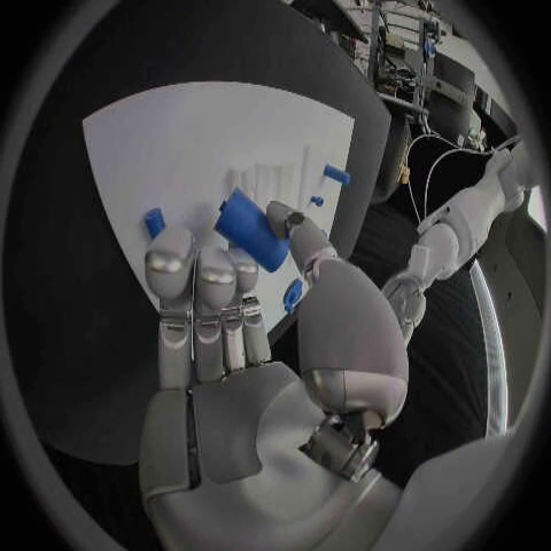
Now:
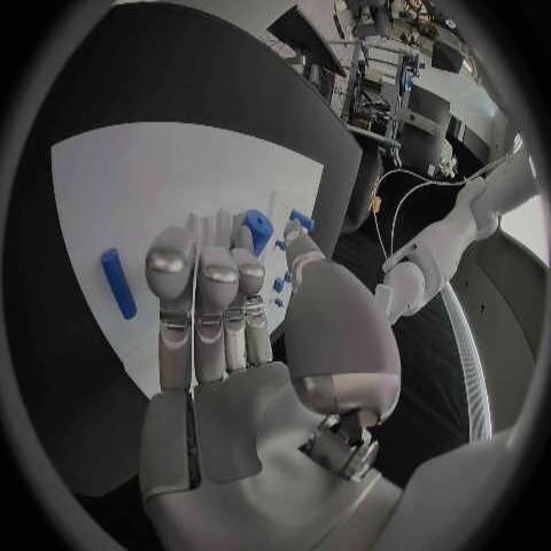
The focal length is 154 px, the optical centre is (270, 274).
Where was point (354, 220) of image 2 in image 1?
[383, 191]
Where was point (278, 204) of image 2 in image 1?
[312, 158]
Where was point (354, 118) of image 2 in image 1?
[379, 84]
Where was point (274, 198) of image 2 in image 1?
[309, 151]
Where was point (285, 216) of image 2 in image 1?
[319, 170]
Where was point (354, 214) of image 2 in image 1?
[383, 184]
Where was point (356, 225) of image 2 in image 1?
[385, 196]
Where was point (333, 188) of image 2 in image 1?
[363, 150]
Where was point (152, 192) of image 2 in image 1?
[193, 135]
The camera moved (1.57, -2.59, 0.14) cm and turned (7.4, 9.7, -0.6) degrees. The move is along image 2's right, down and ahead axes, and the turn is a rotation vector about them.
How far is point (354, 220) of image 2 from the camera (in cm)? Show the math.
Match in image 1: (383, 191)
Lens distortion: too large to triangulate
Depth by eye ≈ 121.9 cm
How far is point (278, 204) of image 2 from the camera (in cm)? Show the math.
Match in image 1: (312, 158)
Lens distortion: too large to triangulate
Depth by eye ≈ 22.1 cm
